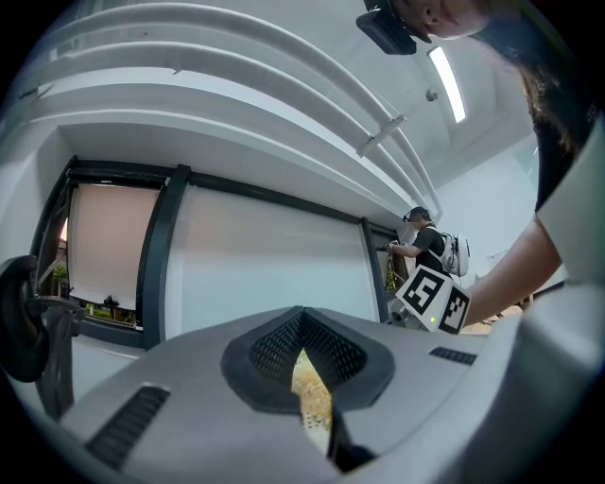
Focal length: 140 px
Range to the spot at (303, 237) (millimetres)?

The spot at (303, 237) sits about 1081 millimetres away.

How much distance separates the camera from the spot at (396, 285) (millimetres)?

The depth is 1795 millimetres.

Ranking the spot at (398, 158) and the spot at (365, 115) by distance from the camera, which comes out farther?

The spot at (398, 158) is farther.

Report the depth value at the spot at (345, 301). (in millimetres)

Roughly 1088 millimetres.

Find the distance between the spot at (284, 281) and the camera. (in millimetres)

877 millimetres or so.

